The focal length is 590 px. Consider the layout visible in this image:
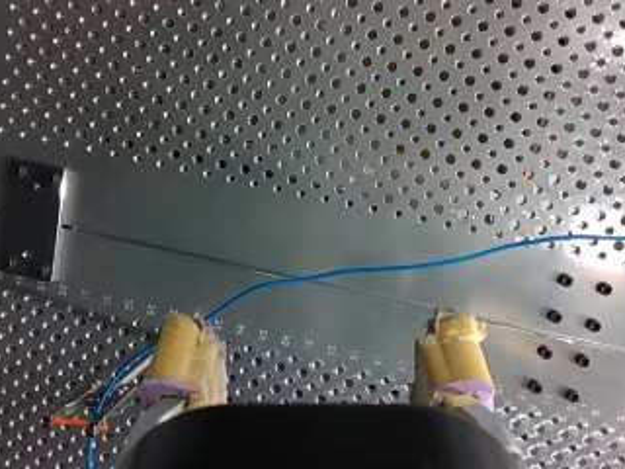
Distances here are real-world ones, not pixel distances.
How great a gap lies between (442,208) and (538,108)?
10.2 centimetres

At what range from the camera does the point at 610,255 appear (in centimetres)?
45.7

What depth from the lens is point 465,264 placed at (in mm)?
471

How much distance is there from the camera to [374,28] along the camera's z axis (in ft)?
1.494

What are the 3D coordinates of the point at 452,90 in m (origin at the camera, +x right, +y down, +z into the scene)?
(0.108, -0.110, 0.457)

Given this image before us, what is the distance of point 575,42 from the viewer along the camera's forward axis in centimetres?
44.1

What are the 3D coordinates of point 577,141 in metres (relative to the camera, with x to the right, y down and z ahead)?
(0.201, -0.070, 0.451)

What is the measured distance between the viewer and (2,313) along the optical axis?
52.4 cm

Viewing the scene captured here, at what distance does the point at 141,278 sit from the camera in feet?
1.655

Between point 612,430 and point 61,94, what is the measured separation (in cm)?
52.7

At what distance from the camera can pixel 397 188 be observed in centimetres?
47.0

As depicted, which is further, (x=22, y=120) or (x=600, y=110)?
(x=22, y=120)

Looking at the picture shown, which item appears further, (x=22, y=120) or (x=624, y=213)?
(x=22, y=120)

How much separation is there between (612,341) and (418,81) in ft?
0.837

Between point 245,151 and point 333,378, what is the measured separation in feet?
0.668

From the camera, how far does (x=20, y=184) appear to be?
0.501 m

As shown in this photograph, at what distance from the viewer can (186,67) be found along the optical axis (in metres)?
0.476

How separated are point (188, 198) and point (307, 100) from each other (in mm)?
127

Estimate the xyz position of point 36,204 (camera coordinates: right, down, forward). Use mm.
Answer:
(-234, -26, 501)

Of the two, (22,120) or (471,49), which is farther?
(22,120)

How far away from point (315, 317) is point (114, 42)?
0.910 feet
